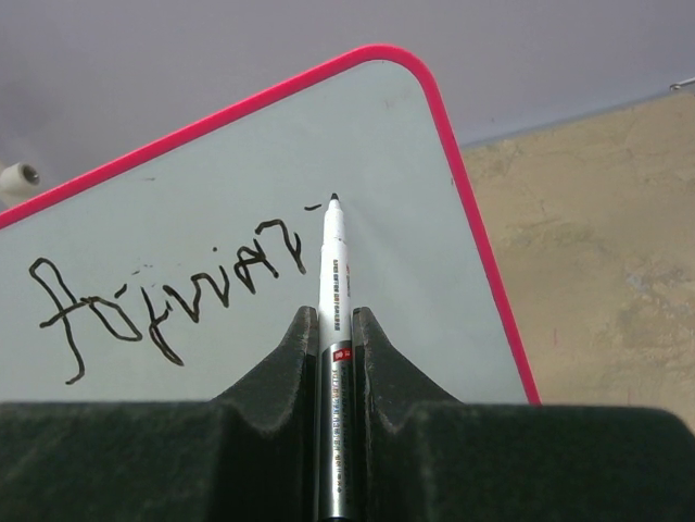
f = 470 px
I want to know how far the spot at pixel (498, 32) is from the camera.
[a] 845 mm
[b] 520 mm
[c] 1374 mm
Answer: [b] 520 mm
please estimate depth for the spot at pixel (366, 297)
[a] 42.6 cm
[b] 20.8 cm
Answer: [b] 20.8 cm
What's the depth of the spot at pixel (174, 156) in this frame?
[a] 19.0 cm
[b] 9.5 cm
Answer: [a] 19.0 cm
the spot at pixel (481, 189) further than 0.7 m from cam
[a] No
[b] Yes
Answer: [a] No
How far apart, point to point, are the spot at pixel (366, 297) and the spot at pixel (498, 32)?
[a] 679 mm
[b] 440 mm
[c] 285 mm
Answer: [b] 440 mm
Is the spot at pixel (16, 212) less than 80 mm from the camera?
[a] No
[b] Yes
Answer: [a] No
